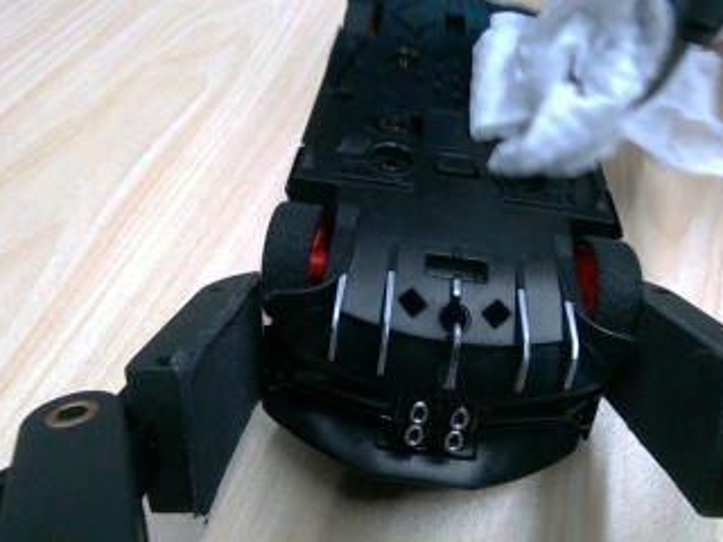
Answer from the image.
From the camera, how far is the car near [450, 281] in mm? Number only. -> 75
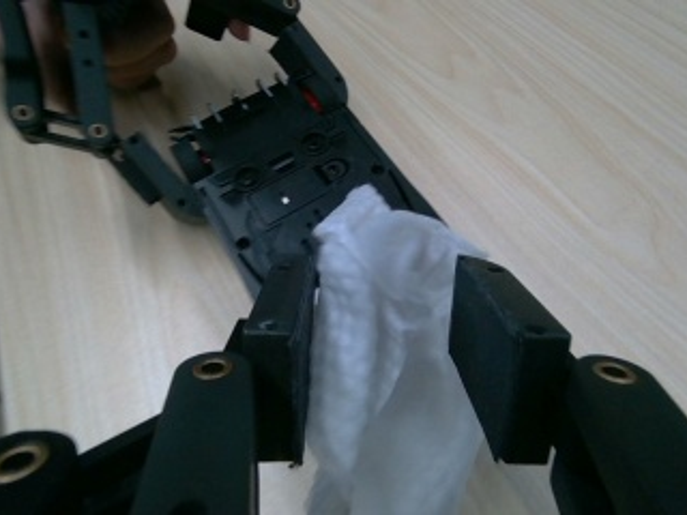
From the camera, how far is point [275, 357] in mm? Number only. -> 69
